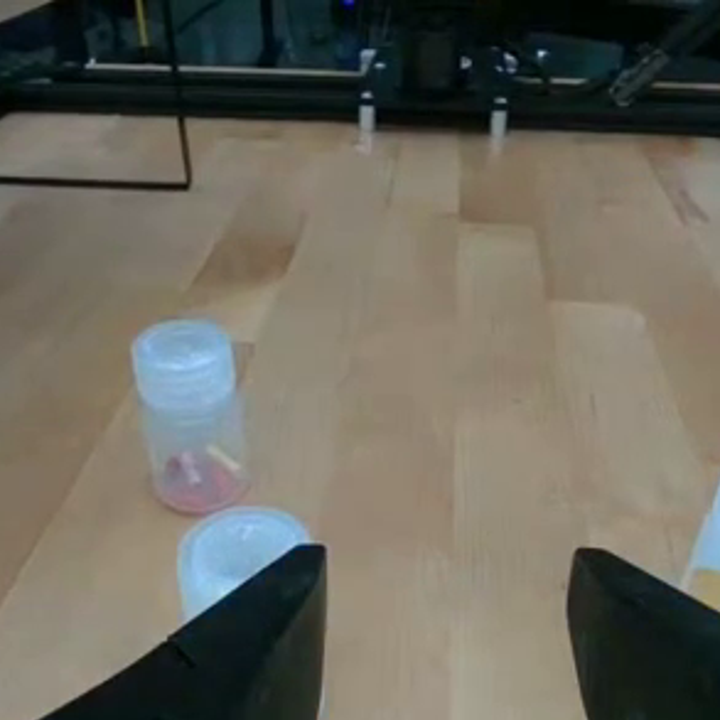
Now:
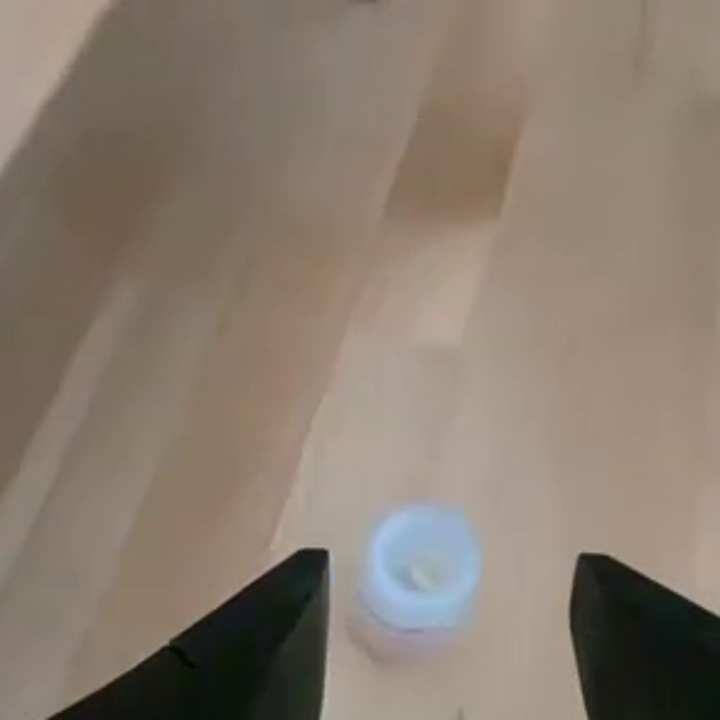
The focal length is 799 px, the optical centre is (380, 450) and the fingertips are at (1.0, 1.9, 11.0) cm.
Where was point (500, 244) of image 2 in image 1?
[285, 290]
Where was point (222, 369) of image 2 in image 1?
[51, 370]
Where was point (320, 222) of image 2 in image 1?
[140, 289]
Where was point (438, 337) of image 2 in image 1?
[236, 339]
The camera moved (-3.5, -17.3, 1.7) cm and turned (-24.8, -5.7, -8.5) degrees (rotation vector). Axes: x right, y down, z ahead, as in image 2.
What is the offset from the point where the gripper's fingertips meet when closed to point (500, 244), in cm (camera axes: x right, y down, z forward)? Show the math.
Same point in image 1: (285, 290)
Lens distortion: small
With the camera's turn undone = (285, 290) rotated by (24.8, 5.7, 8.5) degrees = (414, -139)
Parallax in y = -139 - 244 = -383 px
Pixels from centre = -139 - 450 = -589 px
Depth = (focal length * move down - pixels from centre * move ahead) / parallax = (799 * (-17.3) - (-589) * 1.7) / (-383) = (-13822.7 - (-1001.3)) / (-383) = -12821.4 / (-383) = 33.5 cm
Right of the camera = (x - centre x) * depth / focal length = (500 - 380) * 33.5 / 799 = 5.0 cm
Down from the camera = (y - centre y) * depth / focal length = (244 - 450) * 33.5 / 799 = -8.6 cm
From the fingertips = (right, down, depth) - fingertips = (5.0, -8.6, 33.5) - (1.0, 1.9, 11.0) = (4.0, -10.5, 22.5) cm
Between the fingers? no
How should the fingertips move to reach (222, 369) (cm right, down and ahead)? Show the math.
Same point in image 1: (51, 370)
Lens distortion: small
With the camera's turn undone = (51, 370) rotated by (24.8, 5.7, 8.5) degrees = (141, -61)
Parallax in y = -61 - 369 = -430 px
Pixels from centre = -61 - 450 = -511 px
Depth = (focal length * move down - pixels from centre * move ahead) / parallax = (799 * (-17.3) - (-511) * 1.7) / (-430) = (-13822.7 - (-868.7)) / (-430) = -12954 / (-430) = 30.1 cm
Right of the camera = (x - centre x) * depth / focal length = (222 - 380) * 30.1 / 799 = -6.0 cm
Down from the camera = (y - centre y) * depth / focal length = (369 - 450) * 30.1 / 799 = -3.1 cm
From the fingertips = (right, down, depth) - fingertips = (-6.0, -3.1, 30.1) - (1.0, 1.9, 11.0) = (-7.0, -5.0, 19.1) cm
Between the fingers? no
